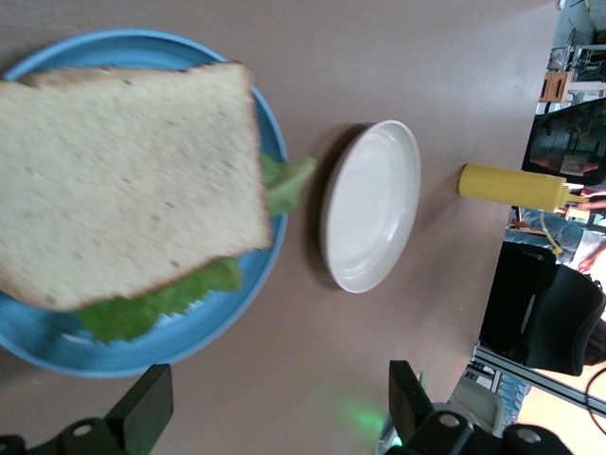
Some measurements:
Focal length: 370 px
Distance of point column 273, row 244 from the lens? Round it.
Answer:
30 centimetres
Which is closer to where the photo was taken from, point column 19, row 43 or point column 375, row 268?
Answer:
Point column 19, row 43
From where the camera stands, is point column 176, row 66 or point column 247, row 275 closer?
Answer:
Point column 176, row 66
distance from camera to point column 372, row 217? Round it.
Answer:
47 centimetres
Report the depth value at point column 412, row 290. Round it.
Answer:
66 centimetres
